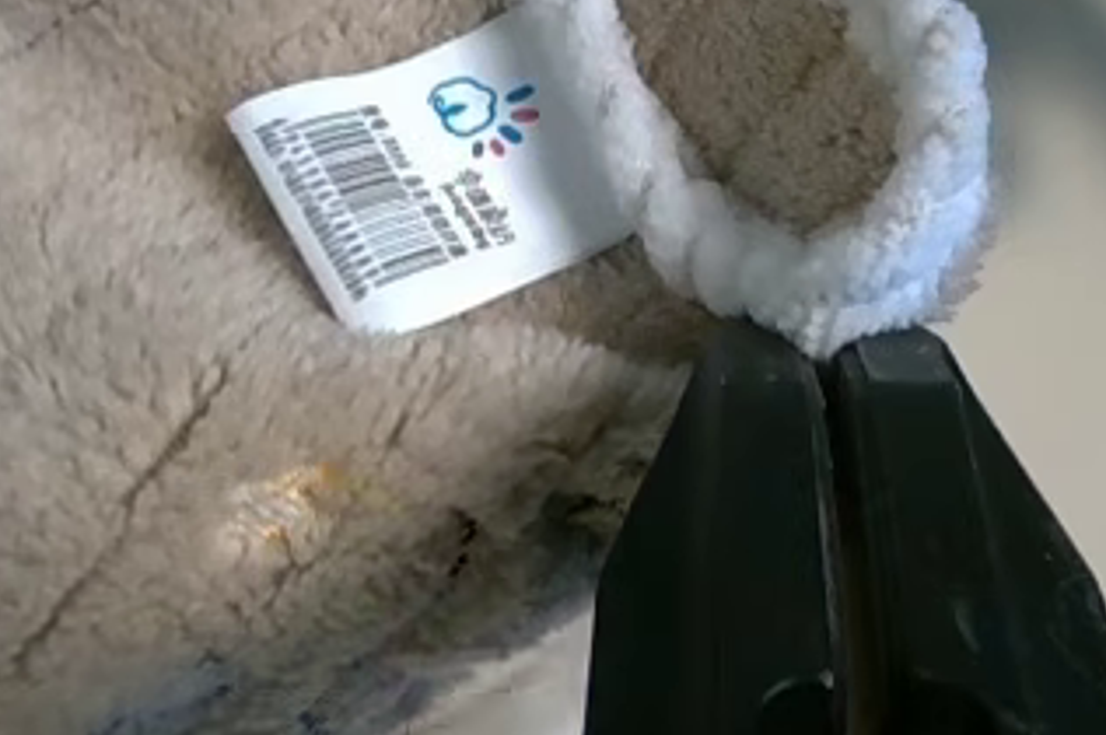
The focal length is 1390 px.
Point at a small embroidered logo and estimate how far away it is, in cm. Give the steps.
Position in the image: (474, 110)
Edge pixels: (439, 117), (537, 117)
Span in the image = 537 - 439 = 98 px
Physical span: about 1.3 cm
Distance from the camera = focal length * physical span / span in the image = 1390 * 1.3 / 98 = 18.4 cm
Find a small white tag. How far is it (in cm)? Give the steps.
Position in the image: (435, 187)
Edge pixels: (291, 234), (574, 112)
Span in the image = sqrt((574 - 291)^2 + (234 - 112)^2) = 308 px
Physical span: about 3.8 cm
Distance from the camera = focal length * physical span / span in the image = 1390 * 3.8 / 308 = 17.1 cm
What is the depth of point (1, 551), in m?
0.151
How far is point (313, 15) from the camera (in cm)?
18.1
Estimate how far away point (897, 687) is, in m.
0.105
